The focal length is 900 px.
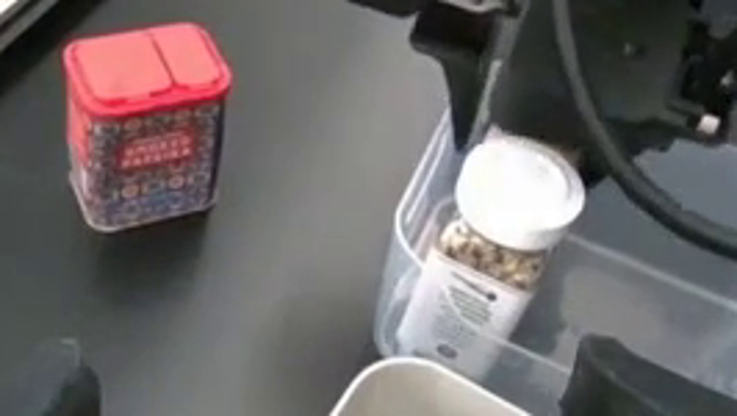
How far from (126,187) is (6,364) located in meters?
0.10

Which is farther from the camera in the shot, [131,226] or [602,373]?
[131,226]

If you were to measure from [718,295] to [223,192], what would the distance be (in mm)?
254

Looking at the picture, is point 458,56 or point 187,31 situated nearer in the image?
point 458,56

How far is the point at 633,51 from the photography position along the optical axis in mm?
280

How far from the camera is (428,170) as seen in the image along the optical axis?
380mm

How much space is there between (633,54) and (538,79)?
4.8cm

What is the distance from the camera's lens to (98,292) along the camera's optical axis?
0.40 metres

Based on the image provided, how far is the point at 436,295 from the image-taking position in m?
0.36

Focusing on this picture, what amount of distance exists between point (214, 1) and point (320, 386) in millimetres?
273

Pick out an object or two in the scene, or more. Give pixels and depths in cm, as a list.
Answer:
- white-lidded jar [502, 237]: 33.1 cm

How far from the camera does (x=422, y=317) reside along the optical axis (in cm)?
37.1

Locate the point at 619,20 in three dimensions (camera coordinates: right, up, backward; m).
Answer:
(0.073, 0.055, -0.280)

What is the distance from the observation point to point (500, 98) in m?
0.34

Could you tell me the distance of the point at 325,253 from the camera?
440 mm

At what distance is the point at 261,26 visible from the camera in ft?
1.79

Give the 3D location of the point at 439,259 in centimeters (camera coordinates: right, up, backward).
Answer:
(2.6, -2.0, -35.1)

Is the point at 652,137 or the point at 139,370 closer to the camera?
the point at 652,137
